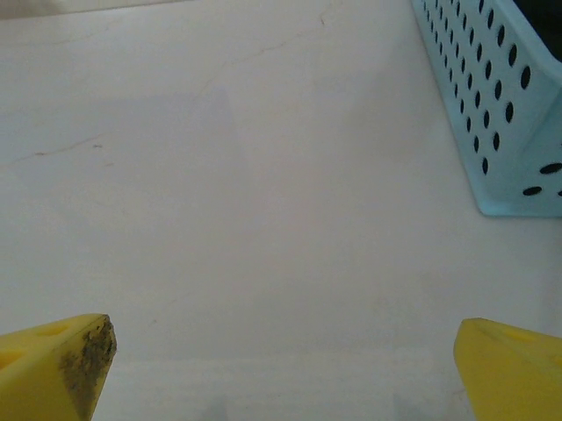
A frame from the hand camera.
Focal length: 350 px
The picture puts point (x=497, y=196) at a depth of 6.2 inches.
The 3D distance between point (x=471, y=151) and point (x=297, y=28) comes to 7.9 inches.
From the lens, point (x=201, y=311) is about 6.1 inches away.
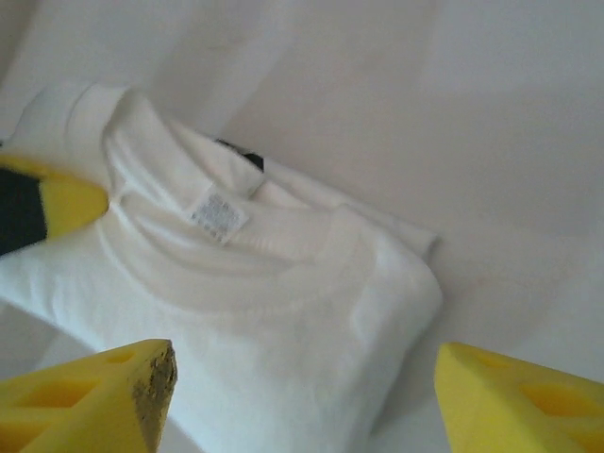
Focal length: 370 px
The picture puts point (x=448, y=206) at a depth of 8.1 inches.
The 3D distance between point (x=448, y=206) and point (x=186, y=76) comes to 10.7 inches.
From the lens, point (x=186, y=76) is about 13.8 inches away.
